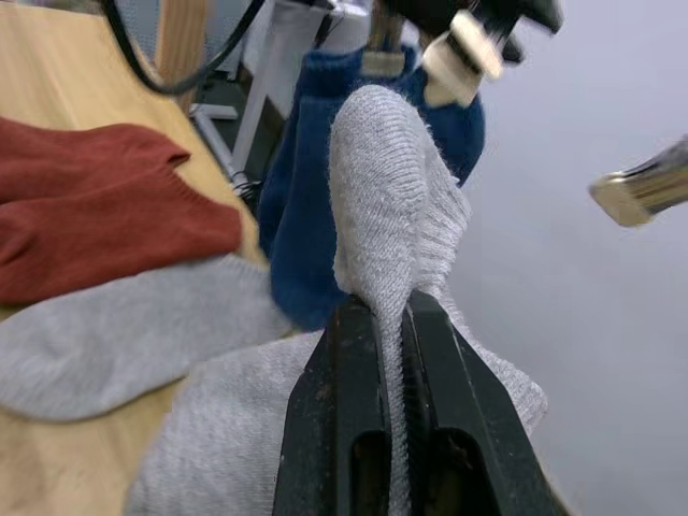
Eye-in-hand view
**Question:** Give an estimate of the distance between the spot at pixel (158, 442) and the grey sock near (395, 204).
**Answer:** Around 8.7 centimeters

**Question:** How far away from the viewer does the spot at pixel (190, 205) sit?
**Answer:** Around 32.7 centimeters

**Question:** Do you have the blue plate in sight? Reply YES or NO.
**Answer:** NO

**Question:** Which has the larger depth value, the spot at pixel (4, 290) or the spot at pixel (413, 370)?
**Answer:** The spot at pixel (4, 290)

